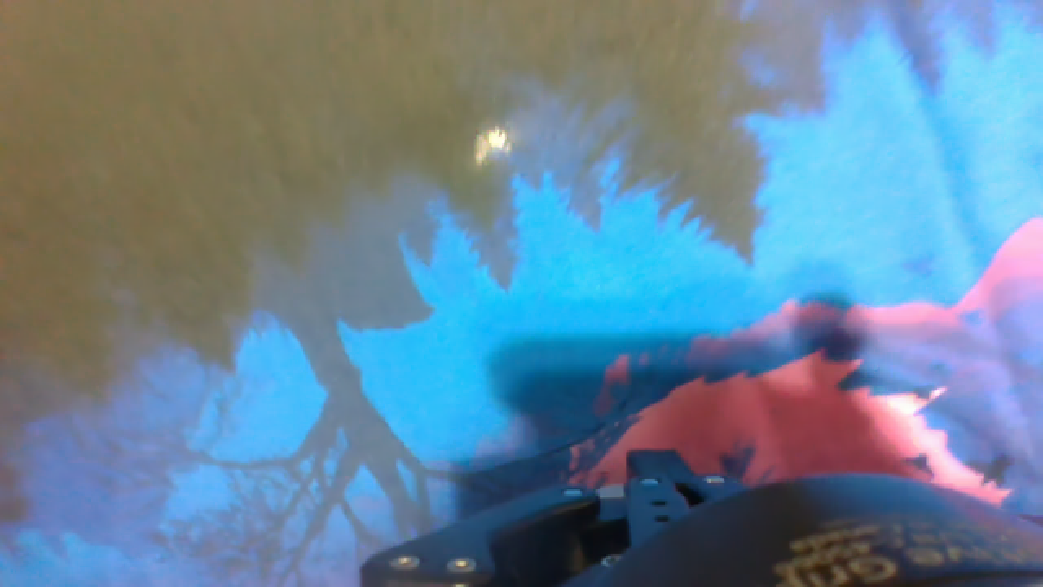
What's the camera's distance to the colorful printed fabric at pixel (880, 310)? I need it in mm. The camera sees the colorful printed fabric at pixel (880, 310) at a depth of 278 mm.
